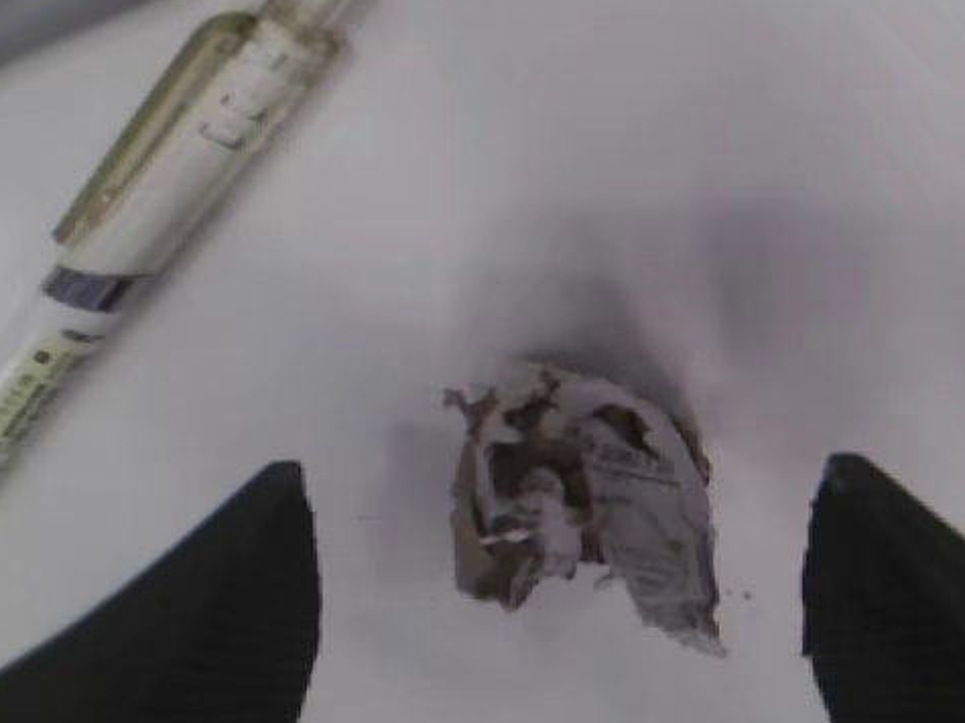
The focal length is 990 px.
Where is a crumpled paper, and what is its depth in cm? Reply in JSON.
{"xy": [582, 510], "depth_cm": 13.8}
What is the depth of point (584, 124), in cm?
14.2
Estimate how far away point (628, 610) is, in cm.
16.5
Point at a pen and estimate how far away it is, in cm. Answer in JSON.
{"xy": [157, 195], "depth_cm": 13.7}
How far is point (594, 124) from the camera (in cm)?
14.2
